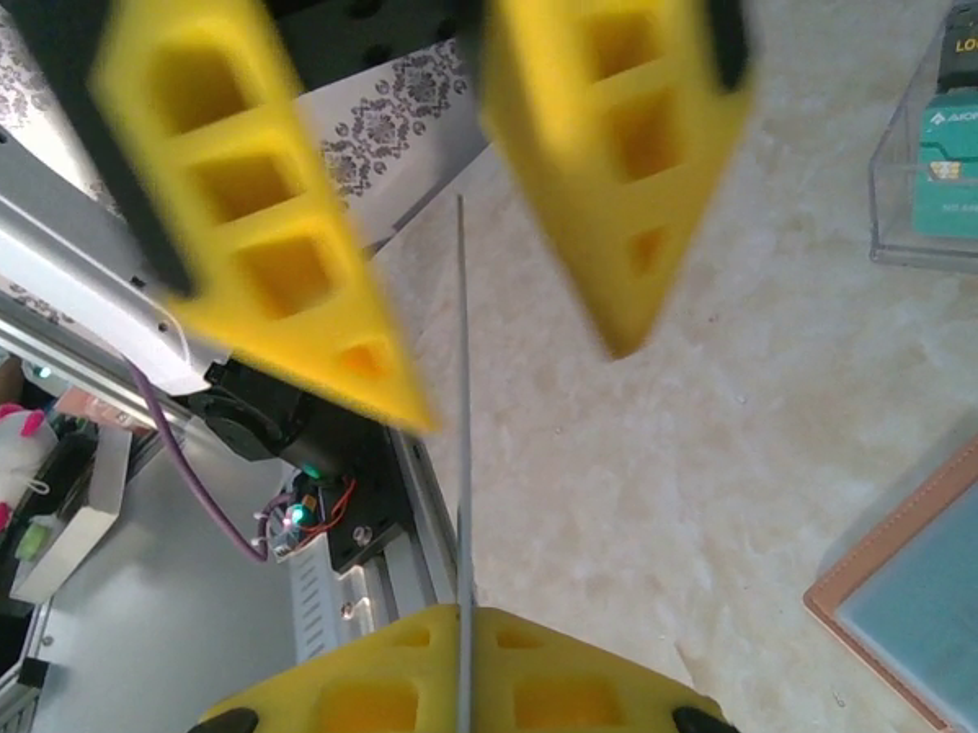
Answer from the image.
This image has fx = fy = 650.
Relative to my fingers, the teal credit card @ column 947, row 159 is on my right.
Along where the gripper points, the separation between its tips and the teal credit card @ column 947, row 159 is 21.4 cm.
